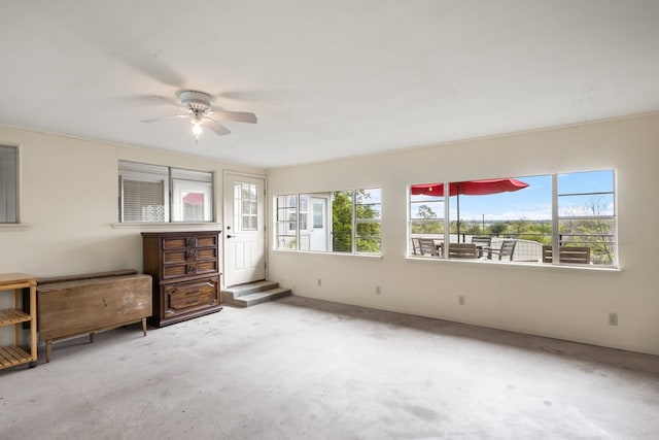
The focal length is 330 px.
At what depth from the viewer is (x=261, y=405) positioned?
239 centimetres

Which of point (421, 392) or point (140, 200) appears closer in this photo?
point (421, 392)

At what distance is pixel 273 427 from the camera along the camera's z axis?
2.15 meters

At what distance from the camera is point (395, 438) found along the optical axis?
203 centimetres

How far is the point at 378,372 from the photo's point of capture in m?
2.91

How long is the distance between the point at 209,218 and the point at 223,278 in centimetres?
105

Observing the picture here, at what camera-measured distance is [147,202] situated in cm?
470

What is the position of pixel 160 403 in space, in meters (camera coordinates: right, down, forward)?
(-1.26, 1.36, 2.44)

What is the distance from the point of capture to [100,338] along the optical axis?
386cm

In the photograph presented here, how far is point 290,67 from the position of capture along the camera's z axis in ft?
7.34

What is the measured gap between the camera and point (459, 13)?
1.67 m

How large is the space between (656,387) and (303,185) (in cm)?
486

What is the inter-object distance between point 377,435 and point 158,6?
267 cm

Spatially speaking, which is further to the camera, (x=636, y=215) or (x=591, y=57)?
(x=636, y=215)

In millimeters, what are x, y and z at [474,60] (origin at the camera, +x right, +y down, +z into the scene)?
(942, -1039, 2143)

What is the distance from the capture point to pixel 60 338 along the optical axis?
332cm

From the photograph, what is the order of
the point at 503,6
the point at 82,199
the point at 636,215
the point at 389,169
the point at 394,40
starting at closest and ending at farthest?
the point at 503,6, the point at 394,40, the point at 636,215, the point at 82,199, the point at 389,169

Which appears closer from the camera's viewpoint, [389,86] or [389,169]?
[389,86]

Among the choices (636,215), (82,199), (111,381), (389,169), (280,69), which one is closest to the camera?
(280,69)

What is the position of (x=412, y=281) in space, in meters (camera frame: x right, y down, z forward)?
(1.18, 0.88, 4.69)

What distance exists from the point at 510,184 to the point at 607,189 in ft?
3.09

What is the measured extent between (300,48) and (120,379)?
3007mm

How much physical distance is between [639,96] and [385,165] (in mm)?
2807
